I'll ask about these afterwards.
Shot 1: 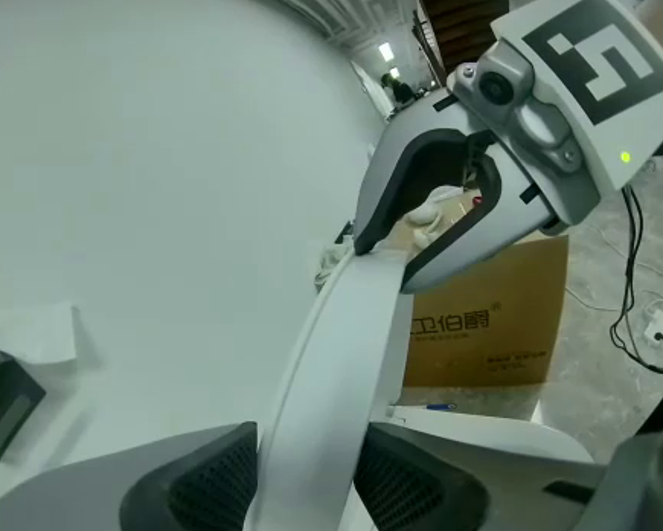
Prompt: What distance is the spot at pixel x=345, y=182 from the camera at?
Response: approx. 1.393 m

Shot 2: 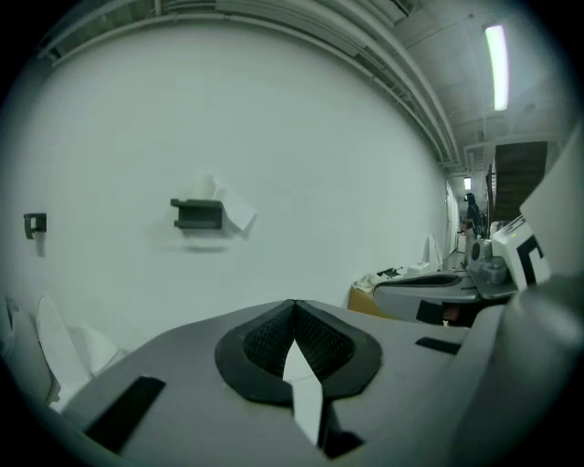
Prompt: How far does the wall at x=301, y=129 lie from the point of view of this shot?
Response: approx. 0.612 m

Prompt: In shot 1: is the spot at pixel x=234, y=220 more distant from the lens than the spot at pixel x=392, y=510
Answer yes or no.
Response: yes

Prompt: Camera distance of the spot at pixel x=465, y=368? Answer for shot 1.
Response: approx. 0.793 m

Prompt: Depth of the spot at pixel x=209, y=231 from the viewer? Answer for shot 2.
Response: approx. 0.479 m

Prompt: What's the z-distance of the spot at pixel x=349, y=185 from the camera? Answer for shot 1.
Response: approx. 1.442 m

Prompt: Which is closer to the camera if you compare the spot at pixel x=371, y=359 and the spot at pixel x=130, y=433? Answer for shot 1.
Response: the spot at pixel x=371, y=359

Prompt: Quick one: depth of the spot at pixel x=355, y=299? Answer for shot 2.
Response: approx. 0.769 m

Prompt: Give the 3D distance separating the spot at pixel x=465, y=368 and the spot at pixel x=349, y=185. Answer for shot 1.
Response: approx. 1.175 m

